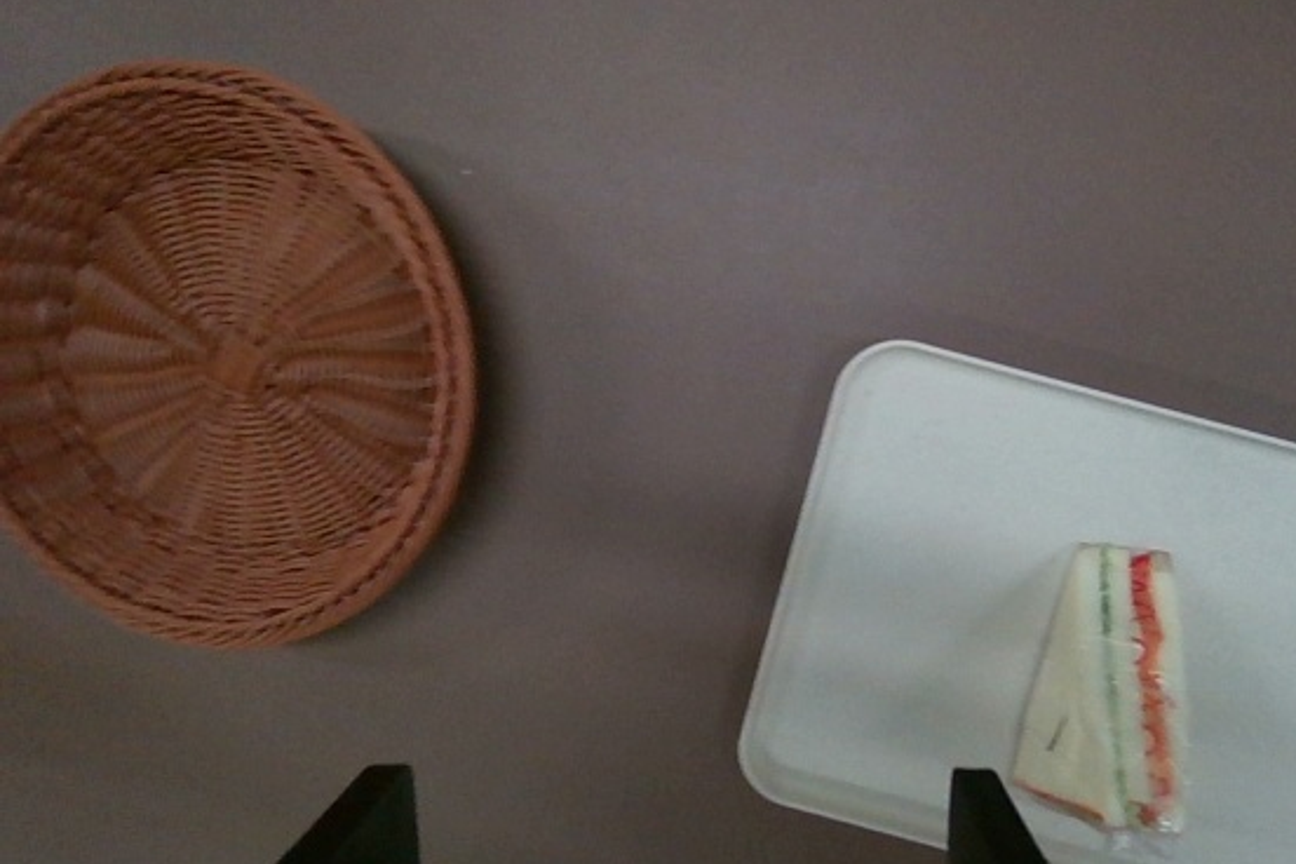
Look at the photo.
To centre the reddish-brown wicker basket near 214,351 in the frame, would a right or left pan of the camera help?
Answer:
left
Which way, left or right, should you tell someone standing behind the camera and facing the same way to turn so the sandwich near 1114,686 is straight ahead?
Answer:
right
